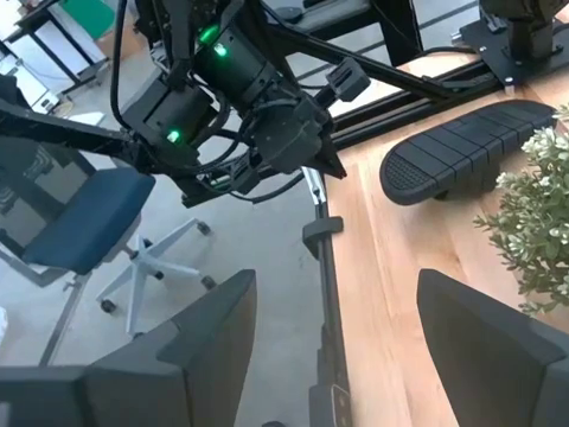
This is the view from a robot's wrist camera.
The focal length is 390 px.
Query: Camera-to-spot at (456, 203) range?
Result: 48.5 cm
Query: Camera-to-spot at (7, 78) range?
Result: 164.6 cm
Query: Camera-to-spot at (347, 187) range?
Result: 59.7 cm
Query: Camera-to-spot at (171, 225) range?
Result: 234.2 cm
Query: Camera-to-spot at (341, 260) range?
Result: 51.4 cm
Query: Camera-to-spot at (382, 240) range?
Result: 50.4 cm
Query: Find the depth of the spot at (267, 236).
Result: 190.1 cm
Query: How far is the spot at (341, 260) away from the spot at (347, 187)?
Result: 13.4 cm
